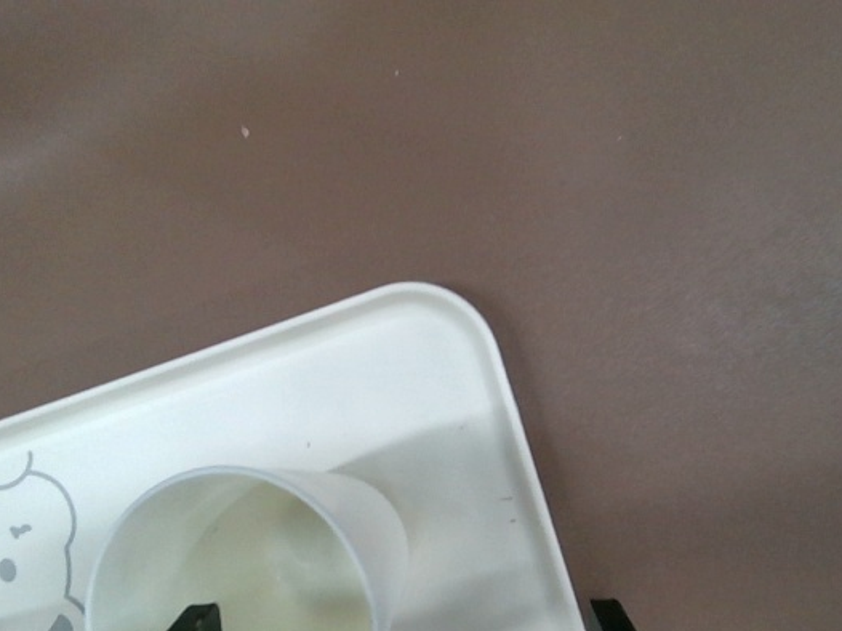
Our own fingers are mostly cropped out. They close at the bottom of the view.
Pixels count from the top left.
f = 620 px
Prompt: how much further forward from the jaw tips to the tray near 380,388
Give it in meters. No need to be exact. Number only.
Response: 0.07

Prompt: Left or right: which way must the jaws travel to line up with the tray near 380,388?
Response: left

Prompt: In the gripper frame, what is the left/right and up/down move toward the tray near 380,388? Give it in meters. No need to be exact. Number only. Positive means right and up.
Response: (-0.01, 0.05)

